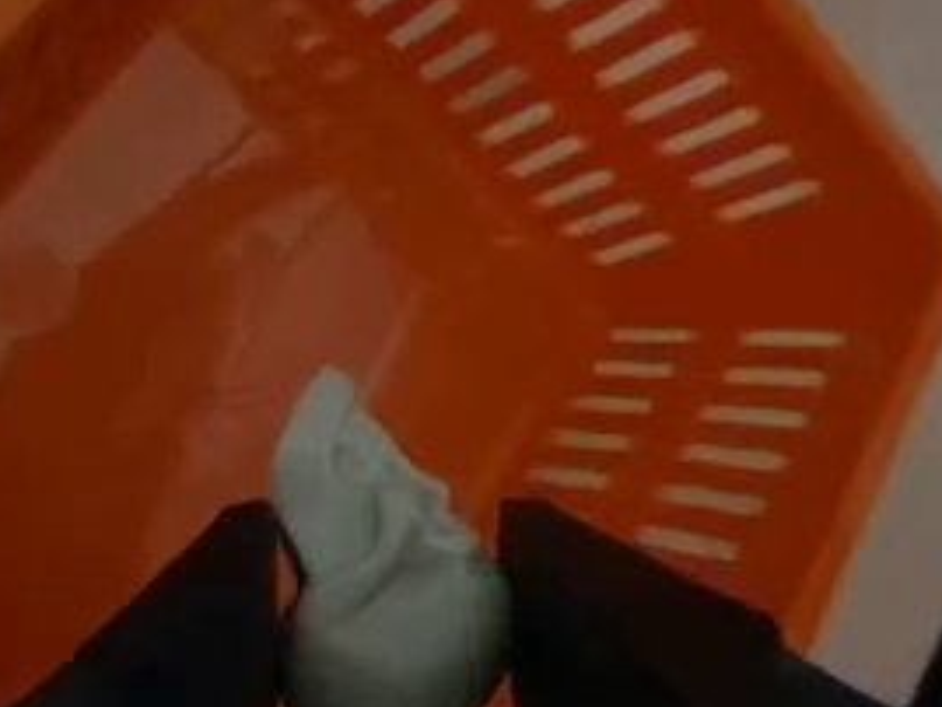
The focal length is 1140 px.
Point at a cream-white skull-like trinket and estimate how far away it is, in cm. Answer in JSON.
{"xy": [379, 596], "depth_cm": 9.3}
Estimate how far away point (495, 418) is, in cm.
18.5
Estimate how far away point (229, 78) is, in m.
0.167
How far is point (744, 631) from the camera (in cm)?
7.4
